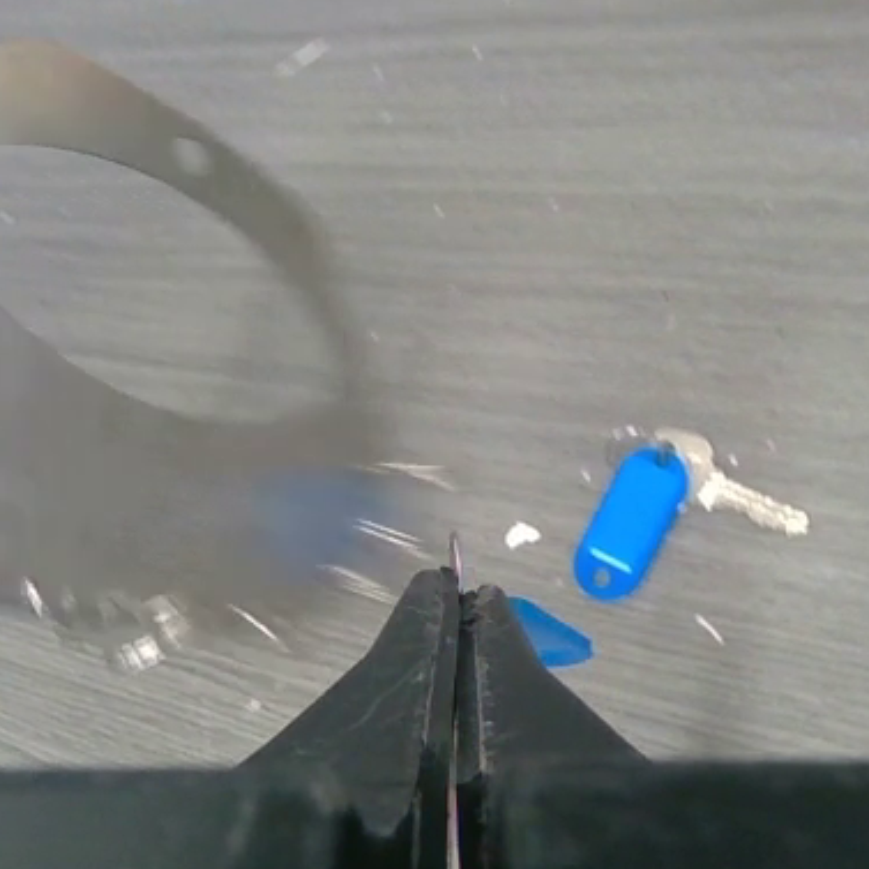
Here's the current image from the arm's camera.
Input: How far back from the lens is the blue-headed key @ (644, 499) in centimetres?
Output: About 29.4 centimeters.
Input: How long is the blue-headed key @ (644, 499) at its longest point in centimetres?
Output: About 5.0 centimeters.
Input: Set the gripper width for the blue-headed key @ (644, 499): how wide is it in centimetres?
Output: About 2.2 centimeters.
